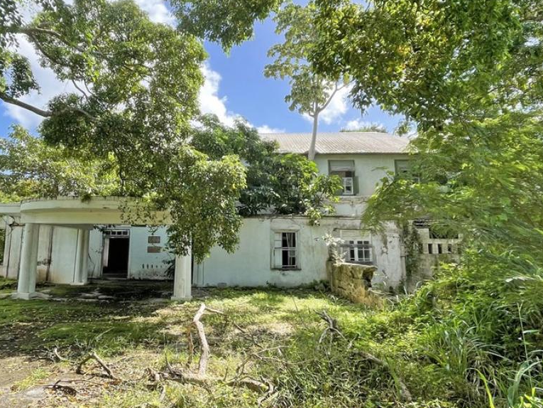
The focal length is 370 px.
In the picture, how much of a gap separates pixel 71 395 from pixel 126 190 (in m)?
5.28

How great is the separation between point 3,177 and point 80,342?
35.8 ft

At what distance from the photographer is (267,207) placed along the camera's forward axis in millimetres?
12599

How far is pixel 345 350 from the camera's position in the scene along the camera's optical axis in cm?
424

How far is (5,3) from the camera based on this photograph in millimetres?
4980

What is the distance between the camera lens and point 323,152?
54.7 feet

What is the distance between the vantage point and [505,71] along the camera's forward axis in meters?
5.72

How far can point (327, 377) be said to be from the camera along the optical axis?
3763 mm

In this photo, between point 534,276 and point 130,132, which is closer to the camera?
point 534,276

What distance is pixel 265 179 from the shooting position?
12646 mm

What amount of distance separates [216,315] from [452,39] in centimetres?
583

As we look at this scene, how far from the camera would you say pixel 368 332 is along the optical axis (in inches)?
200

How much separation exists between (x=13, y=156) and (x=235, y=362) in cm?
1273

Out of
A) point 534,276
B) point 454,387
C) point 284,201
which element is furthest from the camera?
point 284,201

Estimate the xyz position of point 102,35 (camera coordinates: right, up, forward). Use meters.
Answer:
(-3.42, 3.39, 6.94)

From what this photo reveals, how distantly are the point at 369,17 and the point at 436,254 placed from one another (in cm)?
837

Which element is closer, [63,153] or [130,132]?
[130,132]

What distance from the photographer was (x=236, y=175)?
6.99m

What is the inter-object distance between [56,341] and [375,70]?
5838mm

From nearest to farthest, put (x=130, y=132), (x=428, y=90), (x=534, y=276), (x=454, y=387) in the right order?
(x=534, y=276) → (x=454, y=387) → (x=428, y=90) → (x=130, y=132)

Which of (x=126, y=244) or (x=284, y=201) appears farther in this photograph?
(x=126, y=244)

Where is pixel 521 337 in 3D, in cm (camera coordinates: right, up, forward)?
(221, -120, 375)

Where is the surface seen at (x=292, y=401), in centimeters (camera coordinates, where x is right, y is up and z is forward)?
(15, -172, 336)
